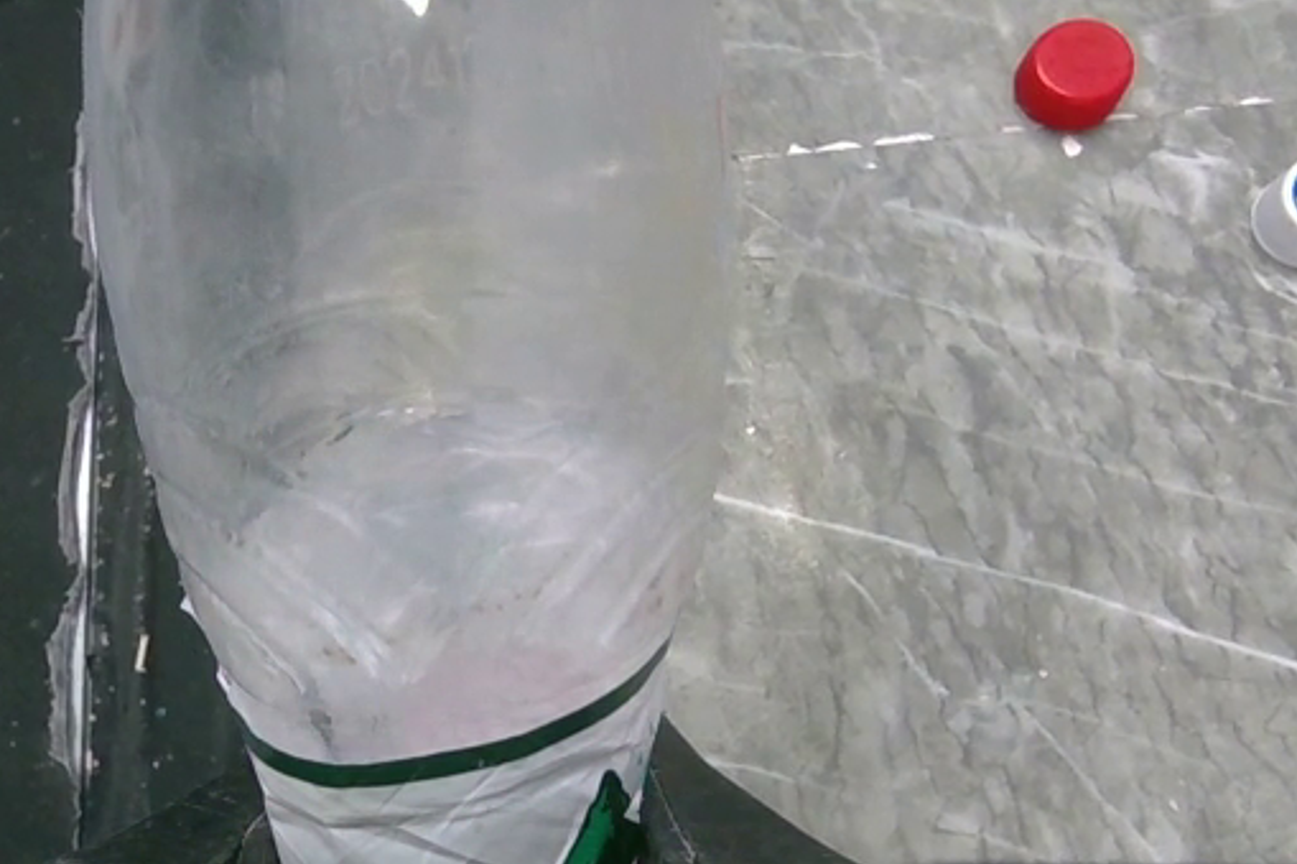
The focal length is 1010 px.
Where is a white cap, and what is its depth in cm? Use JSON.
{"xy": [1285, 220], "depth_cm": 28.8}
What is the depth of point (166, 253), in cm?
7.1
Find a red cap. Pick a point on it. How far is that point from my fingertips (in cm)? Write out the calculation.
Where the fingertips would meet: pixel (489, 703), depth: about 14.9 cm
Red cap: pixel (1076, 72), depth: about 30.2 cm
Forward = object depth - fingertip depth = 30.2 - 14.9 = 15.3 cm
Right of the fingertips: about 17.4 cm
Down from the fingertips: about -17.3 cm
Straight-line distance = sqrt(forward^2 + right^2 + down^2) = sqrt(15.3^2 + 17.4^2 + (-17.3)^2) = 28.9 cm
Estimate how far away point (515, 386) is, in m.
0.069
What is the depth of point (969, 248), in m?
0.308
